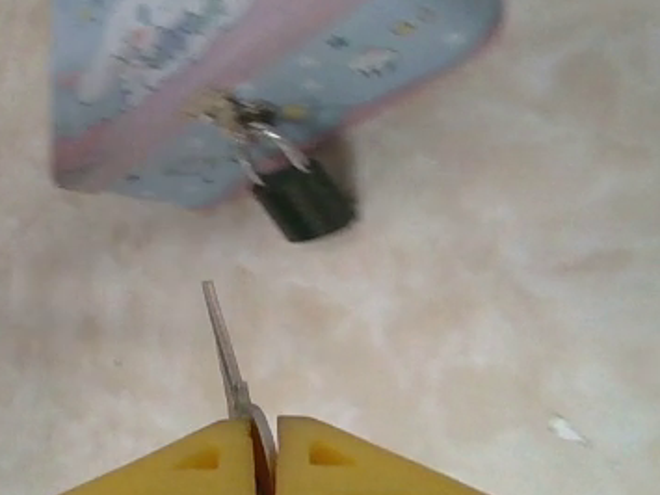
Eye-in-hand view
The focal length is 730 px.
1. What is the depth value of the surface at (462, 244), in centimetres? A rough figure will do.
around 24 centimetres
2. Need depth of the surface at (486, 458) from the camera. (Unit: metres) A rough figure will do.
around 0.23 metres
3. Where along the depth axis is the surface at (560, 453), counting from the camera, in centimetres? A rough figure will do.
around 21 centimetres
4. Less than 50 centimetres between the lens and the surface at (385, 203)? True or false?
true
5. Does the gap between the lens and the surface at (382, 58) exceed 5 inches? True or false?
true
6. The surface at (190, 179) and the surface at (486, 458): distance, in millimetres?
around 155 millimetres
